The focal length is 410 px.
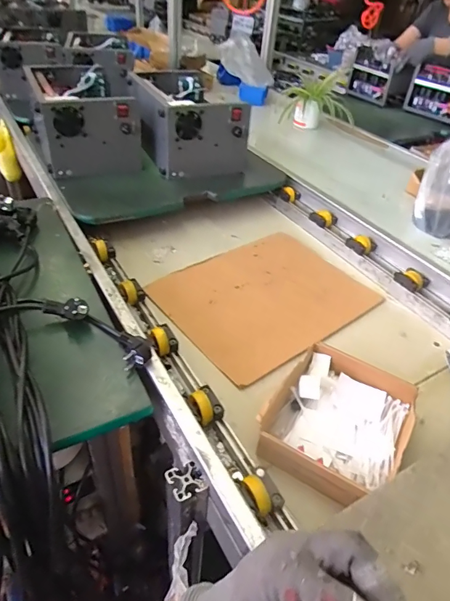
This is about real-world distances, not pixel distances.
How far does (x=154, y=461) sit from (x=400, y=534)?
0.366 meters

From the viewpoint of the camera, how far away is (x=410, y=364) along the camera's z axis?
758mm

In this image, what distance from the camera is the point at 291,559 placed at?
230 millimetres

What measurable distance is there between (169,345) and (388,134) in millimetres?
1817

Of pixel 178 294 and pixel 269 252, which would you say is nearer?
pixel 178 294

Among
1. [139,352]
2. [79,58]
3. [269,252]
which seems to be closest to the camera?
[139,352]

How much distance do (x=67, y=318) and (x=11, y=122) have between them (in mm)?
1073

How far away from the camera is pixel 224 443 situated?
1.939 feet

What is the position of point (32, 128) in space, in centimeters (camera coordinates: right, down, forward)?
(-63.1, -56.3, 135.3)

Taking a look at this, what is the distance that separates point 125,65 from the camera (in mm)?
1497

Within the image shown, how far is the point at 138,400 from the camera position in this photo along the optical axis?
0.555 metres

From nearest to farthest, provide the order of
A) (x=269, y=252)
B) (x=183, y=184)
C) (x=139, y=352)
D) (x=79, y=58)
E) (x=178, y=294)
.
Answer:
(x=139, y=352) < (x=178, y=294) < (x=269, y=252) < (x=183, y=184) < (x=79, y=58)

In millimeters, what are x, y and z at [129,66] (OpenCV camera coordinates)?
(-351, -856, 1511)

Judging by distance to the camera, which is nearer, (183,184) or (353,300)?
(353,300)

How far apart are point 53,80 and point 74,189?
0.418 meters

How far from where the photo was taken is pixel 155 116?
105.7 centimetres

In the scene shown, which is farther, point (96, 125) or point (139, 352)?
point (96, 125)

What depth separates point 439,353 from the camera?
2.531 ft

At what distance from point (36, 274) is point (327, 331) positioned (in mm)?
554

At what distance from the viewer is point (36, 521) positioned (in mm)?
514

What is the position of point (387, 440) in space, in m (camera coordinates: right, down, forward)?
(0.240, 0.206, 0.609)

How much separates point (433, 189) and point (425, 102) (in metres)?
1.149

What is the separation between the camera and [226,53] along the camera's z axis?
1.733 m
